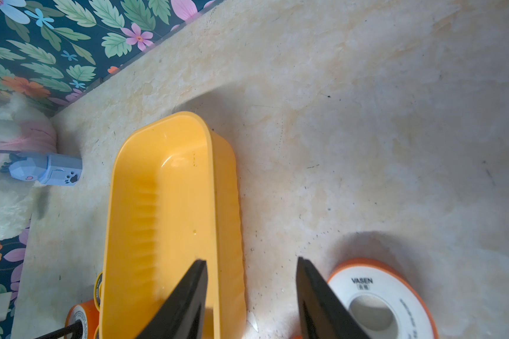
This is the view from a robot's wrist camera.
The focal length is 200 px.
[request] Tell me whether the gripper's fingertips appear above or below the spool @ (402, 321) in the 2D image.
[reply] above
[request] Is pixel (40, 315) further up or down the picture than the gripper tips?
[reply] down
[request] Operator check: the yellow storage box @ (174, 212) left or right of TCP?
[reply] left
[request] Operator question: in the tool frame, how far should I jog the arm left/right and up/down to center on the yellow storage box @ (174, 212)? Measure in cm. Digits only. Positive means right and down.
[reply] (-9.6, 9.6)
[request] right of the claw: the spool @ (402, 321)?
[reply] yes
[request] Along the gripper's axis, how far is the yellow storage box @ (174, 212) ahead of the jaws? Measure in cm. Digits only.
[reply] 15.1
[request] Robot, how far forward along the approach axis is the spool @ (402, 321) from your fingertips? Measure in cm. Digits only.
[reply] 1.3
